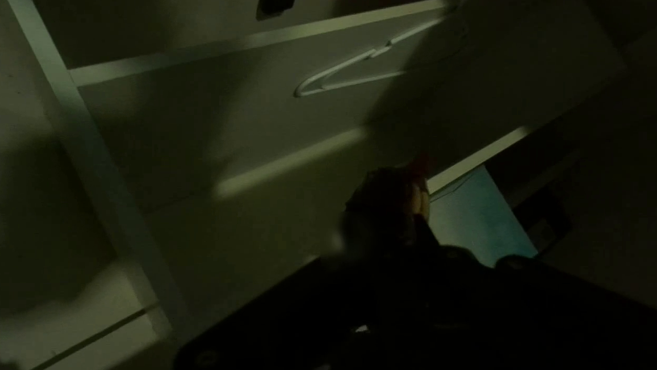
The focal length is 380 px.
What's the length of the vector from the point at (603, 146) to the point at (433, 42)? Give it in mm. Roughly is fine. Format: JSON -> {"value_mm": 405}
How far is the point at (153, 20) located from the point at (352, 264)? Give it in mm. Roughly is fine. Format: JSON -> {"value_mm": 510}
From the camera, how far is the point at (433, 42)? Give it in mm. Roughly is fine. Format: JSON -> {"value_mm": 572}
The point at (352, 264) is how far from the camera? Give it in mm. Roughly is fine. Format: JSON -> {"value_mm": 128}
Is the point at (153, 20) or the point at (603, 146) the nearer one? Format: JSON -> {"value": "point at (153, 20)"}
